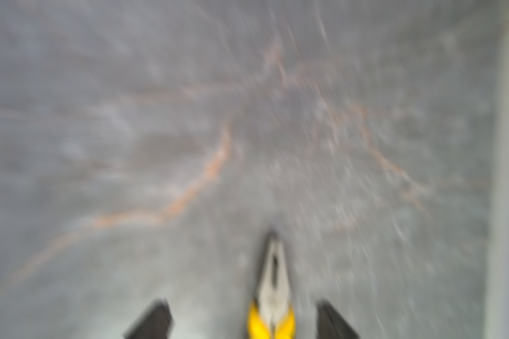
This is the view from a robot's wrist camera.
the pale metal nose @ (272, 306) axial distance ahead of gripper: 1.7 in
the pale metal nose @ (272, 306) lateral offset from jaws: 0.9 in right
